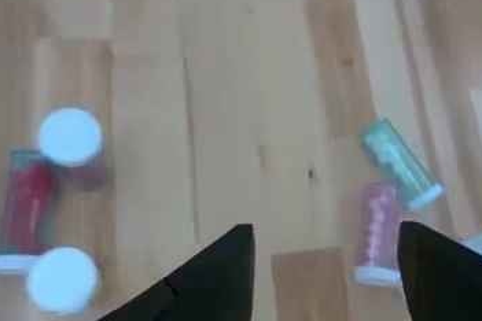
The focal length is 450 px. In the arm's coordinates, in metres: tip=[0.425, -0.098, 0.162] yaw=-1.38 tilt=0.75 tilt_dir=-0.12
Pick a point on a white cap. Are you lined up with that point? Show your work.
White cap: at (69, 133)
Spot straight below the gripper: (226, 295)
Gap right in the image ≈ -0.083 m
Gap up in the image ≈ 0.064 m
Image right, in the arm's axes = (cos(yaw), sin(yaw)) = (cos(-1.38), sin(-1.38)) = (0.190, -0.982)
Image up, in the arm's axes = (-sin(yaw), cos(yaw)) = (0.982, 0.190)
Move = gap right · image right + gap up · image up = -0.083 · (0.190, -0.982) + 0.064 · (0.982, 0.190) = (0.047, 0.094) m
New position = tip + move = (0.425, -0.098) + (0.047, 0.094) = (0.472, -0.004) m
Distance to move = √(0.047² + 0.094²) = 0.105 m
Lined up (within 0.02 m)? 0.105 ≥ 0.02, so no
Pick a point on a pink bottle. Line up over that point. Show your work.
Pink bottle: at (378, 272)
Spot straight below the gripper: (226, 295)
Gap right in the image ≈ 0.085 m
Gap up in the image ≈ 0.014 m
Image right, in the arm's axes = (cos(yaw), sin(yaw)) = (cos(-1.38), sin(-1.38)) = (0.190, -0.982)
Image up, in the arm's axes = (-sin(yaw), cos(yaw)) = (0.982, 0.190)
Move = gap right · image right + gap up · image up = 0.085 · (0.190, -0.982) + 0.014 · (0.982, 0.190) = (0.030, -0.081) m
New position = tip + move = (0.425, -0.098) + (0.030, -0.081) = (0.455, -0.179) m
Distance to move = √(0.030² + (-0.081)²) = 0.086 m
Lined up to begin with (within 0.02 m)? 0.086 ≥ 0.02, so no
